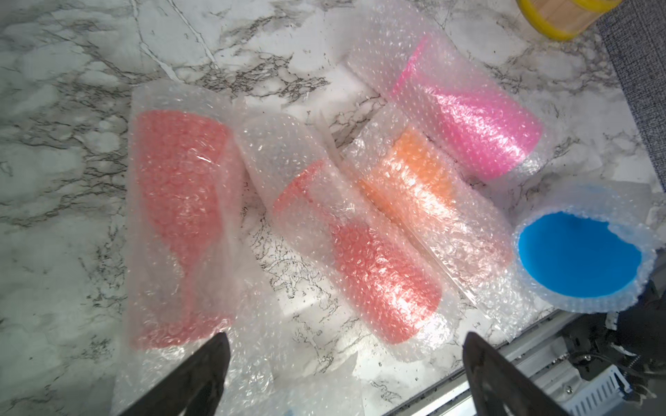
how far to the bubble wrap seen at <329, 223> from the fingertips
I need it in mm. 122 mm
